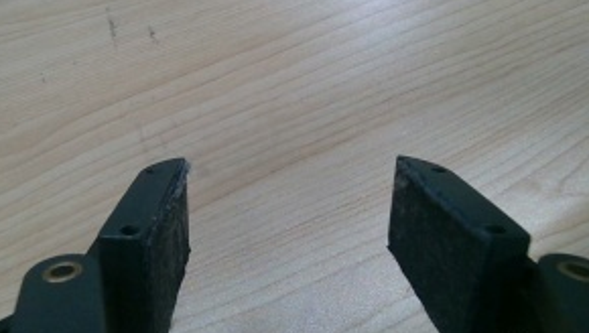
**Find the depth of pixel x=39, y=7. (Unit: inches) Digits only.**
10.3

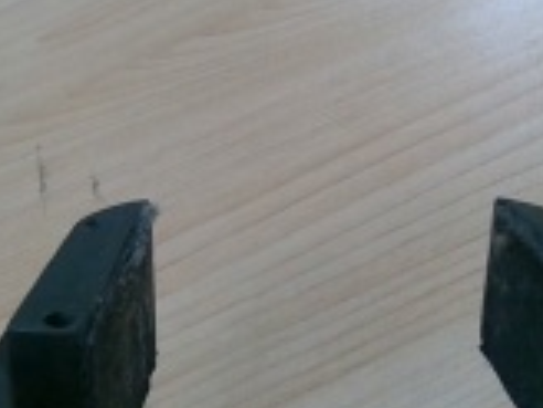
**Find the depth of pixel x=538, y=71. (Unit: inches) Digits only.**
9.9

